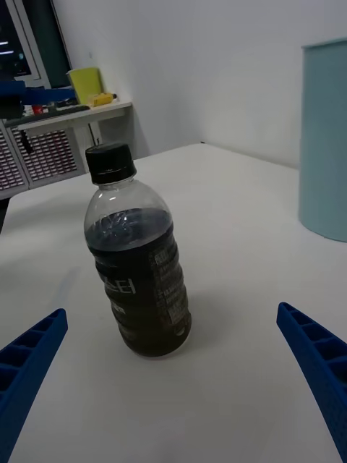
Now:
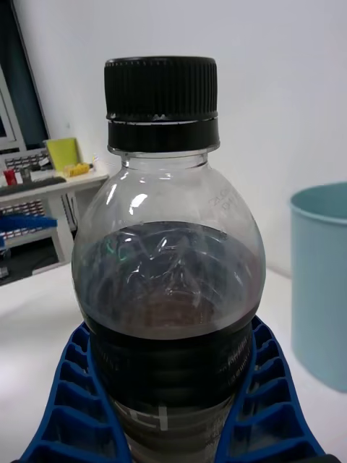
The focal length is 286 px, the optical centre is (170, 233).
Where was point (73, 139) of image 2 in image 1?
[96, 70]
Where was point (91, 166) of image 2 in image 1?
[115, 96]
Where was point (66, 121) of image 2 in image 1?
[89, 50]
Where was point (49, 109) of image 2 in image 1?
[71, 39]
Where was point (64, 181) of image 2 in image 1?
[88, 108]
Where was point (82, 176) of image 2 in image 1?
[105, 105]
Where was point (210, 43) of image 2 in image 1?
out of view
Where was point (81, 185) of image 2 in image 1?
[104, 113]
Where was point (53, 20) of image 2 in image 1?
out of view
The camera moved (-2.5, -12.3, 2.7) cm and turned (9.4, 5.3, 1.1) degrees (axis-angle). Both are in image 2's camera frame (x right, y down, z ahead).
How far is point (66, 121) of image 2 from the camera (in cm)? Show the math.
Same point in image 1: (89, 50)
Lens distortion: too large to triangulate
Depth: about 210.6 cm
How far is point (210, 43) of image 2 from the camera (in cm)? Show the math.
Same point in image 1: out of view, so can't triangulate
Depth: about 58.9 cm
